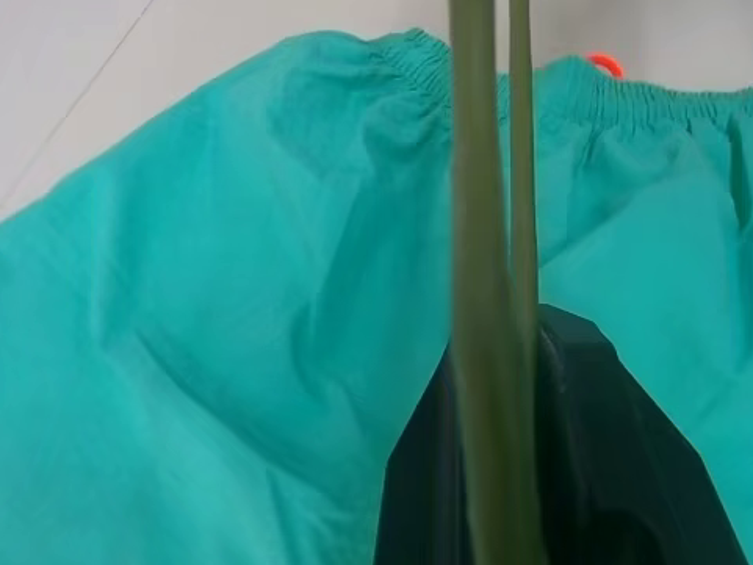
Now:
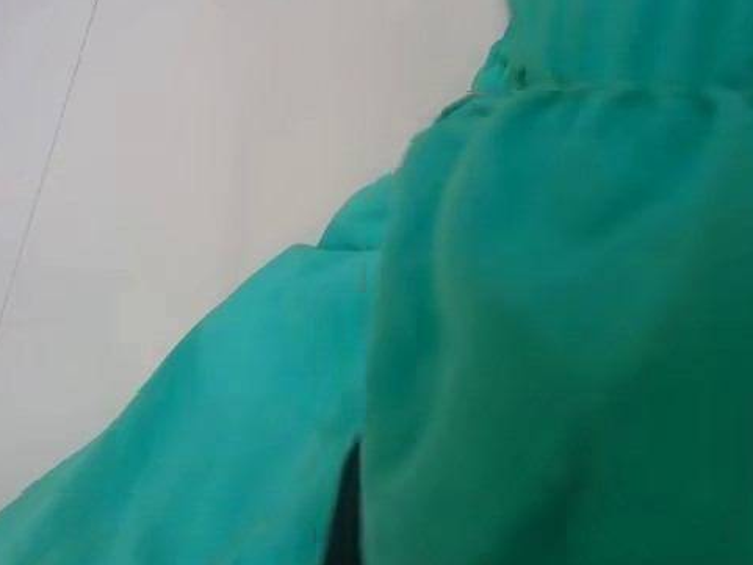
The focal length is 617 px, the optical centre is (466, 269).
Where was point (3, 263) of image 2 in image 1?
out of view
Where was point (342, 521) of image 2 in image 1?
on the gripper
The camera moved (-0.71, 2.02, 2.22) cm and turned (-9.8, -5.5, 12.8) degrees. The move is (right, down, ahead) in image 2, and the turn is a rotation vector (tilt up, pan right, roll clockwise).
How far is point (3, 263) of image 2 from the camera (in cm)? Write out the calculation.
Same point in image 1: out of view, so can't triangulate
Depth: about 24.0 cm
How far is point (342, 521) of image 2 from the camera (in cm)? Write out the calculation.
Same point in image 1: it moves with the camera, so can't triangulate
Depth: about 7.1 cm
